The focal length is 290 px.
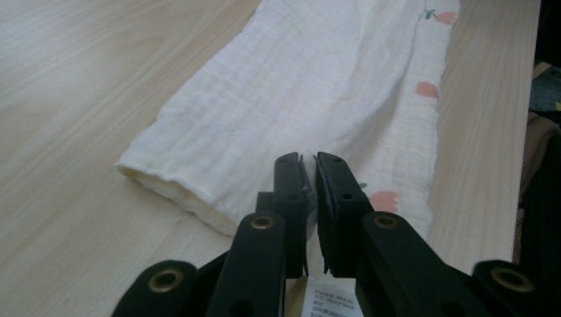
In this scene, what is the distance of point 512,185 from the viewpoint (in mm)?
165

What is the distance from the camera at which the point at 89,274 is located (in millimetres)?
117

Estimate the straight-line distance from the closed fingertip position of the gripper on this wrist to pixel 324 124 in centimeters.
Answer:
5.8

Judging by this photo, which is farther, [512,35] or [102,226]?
[512,35]

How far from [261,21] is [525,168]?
0.807 ft

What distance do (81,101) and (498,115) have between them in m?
0.261

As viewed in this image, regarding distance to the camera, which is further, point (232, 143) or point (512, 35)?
point (512, 35)

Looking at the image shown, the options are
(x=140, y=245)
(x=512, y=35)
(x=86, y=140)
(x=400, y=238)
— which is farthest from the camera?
(x=512, y=35)

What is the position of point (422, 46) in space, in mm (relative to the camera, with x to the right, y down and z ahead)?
(109, -86, 219)

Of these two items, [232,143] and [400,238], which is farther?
[232,143]

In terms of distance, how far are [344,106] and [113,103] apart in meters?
0.133

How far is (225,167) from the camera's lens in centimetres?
13.1

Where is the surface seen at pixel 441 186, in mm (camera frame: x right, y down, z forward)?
(89, 16, 159)

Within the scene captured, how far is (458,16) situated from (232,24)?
0.199 metres

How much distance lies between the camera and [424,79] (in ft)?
0.661

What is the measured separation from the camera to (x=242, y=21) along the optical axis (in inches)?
8.27

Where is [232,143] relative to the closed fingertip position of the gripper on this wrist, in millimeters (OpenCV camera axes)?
(-35, -16, 36)

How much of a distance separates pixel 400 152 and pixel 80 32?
0.707 feet

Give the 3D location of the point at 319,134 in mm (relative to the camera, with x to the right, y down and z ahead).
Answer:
(21, -14, 158)

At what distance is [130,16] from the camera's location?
198 millimetres

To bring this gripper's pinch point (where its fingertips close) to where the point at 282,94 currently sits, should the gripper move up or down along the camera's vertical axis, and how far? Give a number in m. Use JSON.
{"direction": "up", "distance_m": 0.046}

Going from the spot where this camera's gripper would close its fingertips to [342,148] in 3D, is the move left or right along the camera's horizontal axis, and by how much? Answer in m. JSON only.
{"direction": "right", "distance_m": 0.023}

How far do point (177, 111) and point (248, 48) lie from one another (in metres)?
0.067

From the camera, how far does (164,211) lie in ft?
0.439

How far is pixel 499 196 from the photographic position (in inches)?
6.32

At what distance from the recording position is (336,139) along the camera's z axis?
15.3 cm

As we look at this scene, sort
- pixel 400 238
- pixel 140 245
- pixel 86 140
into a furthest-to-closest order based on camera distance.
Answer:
pixel 86 140
pixel 140 245
pixel 400 238
